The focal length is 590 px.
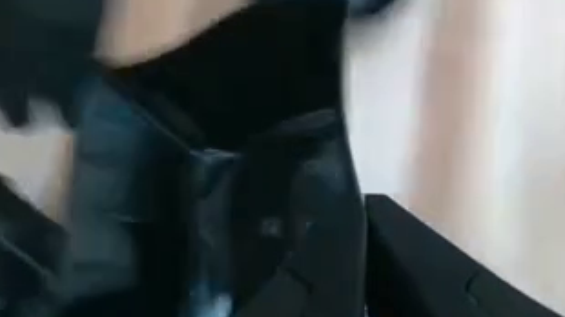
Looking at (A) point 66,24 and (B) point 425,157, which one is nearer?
(A) point 66,24

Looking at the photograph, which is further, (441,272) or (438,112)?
(438,112)

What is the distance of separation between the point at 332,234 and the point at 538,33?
0.984 feet

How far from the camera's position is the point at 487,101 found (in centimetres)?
32.6

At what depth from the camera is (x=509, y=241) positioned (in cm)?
31.0

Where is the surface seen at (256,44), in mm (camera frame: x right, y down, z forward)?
(-7, -30, 152)

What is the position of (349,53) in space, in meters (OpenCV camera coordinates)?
(0.037, -0.058, 0.326)

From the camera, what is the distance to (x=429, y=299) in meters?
0.068

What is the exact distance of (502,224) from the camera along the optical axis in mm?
312

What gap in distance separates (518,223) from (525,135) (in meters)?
0.049

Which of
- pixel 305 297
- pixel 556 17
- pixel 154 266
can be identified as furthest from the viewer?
pixel 556 17

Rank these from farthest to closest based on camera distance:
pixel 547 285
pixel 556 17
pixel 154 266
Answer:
pixel 556 17 → pixel 547 285 → pixel 154 266

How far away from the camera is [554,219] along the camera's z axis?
31.5 centimetres

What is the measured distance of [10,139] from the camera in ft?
0.987

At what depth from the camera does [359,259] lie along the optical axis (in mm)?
78

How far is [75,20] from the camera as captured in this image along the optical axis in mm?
192

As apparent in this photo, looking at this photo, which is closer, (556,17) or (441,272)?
(441,272)

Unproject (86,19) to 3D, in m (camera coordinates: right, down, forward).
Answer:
(-0.064, -0.046, 0.193)

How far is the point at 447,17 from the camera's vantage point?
1.098 ft

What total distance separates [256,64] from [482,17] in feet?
0.750

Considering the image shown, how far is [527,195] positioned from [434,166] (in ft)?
0.174

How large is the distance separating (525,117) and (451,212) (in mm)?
71

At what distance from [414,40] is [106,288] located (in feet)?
0.776
